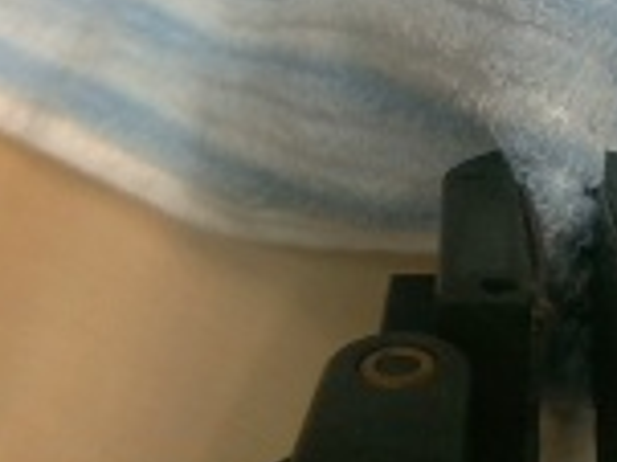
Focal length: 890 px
How far does the spot at (6, 365) lie from the point of view of this shot?

Around 19.3cm

Let me know the depth of the spot at (279, 141).

Around 17.3cm

What is the depth value of the spot at (100, 87)?

Around 18.8cm

